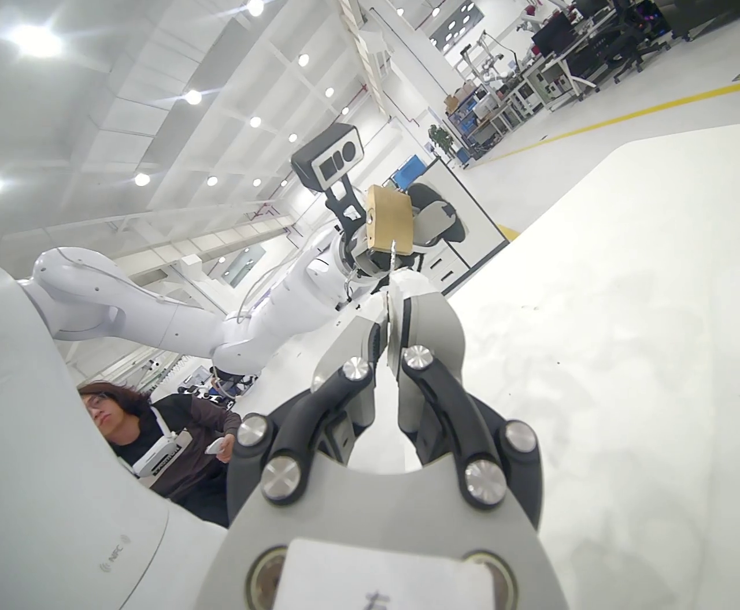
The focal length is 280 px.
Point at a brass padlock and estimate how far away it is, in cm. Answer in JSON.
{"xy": [394, 216], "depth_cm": 25.4}
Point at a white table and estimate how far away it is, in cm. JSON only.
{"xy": [608, 289], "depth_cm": 29.5}
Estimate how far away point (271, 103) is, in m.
4.889
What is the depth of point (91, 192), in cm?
351.4
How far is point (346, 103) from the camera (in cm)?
614.0
